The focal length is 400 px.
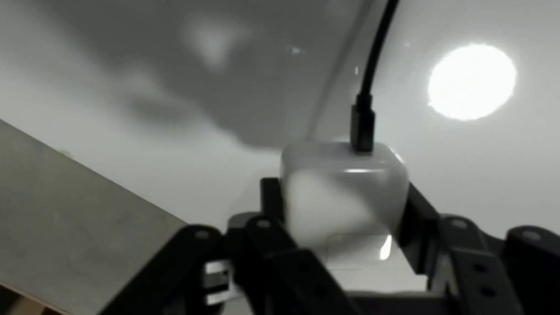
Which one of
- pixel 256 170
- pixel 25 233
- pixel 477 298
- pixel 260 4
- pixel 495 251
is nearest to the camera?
pixel 477 298

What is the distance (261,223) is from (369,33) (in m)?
0.095

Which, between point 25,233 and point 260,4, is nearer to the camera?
point 260,4

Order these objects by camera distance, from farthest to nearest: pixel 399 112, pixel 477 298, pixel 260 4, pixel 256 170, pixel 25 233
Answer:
pixel 25 233 → pixel 256 170 → pixel 399 112 → pixel 260 4 → pixel 477 298

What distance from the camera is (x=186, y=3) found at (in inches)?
6.52

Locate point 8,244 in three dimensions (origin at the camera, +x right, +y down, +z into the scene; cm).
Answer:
(-17.8, 5.7, 25.8)

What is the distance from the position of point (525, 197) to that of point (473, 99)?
0.070 m

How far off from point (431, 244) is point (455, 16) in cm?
9.3

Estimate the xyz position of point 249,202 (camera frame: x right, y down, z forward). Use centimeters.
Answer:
(-1.7, 2.6, 23.0)

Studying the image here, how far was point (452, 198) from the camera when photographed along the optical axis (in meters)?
0.220

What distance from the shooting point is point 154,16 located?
16.9 cm

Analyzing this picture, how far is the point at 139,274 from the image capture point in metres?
0.099

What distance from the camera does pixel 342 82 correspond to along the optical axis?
0.183 meters

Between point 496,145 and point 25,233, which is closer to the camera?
point 496,145

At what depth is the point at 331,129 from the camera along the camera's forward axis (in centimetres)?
19.8

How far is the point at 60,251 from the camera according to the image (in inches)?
10.24

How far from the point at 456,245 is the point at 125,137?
0.164 m

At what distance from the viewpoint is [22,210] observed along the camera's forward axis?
240 mm

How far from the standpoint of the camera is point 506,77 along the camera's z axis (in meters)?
0.179

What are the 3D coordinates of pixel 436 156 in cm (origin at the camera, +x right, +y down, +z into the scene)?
(7.8, 0.0, 20.5)

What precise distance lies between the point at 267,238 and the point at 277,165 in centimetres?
9.9

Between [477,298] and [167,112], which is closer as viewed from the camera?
[477,298]

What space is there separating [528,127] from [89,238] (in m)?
0.253
